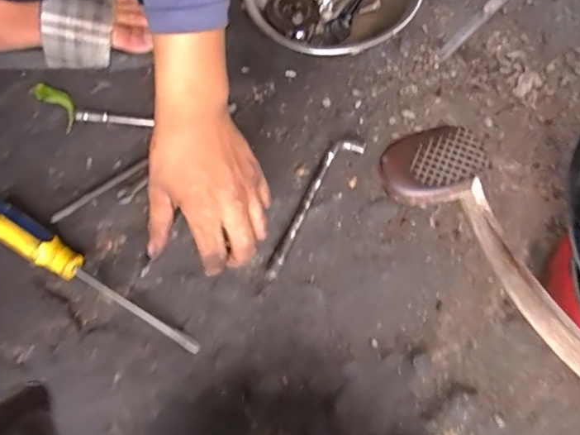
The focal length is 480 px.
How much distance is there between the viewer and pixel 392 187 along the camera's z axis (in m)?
0.195

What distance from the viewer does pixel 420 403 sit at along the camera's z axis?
16.55 inches

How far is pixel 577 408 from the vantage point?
418 millimetres

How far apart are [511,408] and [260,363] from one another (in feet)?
0.717

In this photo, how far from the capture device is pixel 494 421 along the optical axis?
1.361ft

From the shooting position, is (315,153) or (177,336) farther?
(315,153)

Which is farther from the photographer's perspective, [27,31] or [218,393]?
[27,31]

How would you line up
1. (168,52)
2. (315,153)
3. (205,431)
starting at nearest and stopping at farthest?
(168,52), (205,431), (315,153)

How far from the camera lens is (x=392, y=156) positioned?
195mm

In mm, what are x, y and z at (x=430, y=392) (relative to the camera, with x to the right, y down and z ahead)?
(122, 151, 424)

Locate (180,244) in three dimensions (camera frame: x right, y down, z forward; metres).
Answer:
(-0.108, 0.026, 0.475)

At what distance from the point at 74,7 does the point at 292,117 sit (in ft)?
0.887

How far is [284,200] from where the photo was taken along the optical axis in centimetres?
49.6

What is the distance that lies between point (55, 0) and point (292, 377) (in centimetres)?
46.7

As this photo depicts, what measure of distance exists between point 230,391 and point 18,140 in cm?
36.7

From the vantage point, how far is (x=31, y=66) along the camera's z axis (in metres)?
0.554

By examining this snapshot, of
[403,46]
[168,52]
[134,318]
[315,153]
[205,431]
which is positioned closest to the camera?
[168,52]

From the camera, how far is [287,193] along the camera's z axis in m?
0.497

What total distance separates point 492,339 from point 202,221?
286 mm

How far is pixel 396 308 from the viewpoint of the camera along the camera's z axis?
1.482 ft

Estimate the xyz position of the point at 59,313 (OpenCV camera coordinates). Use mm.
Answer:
(-217, 89, 453)

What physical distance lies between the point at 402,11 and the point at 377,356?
38.8 centimetres

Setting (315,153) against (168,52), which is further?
(315,153)
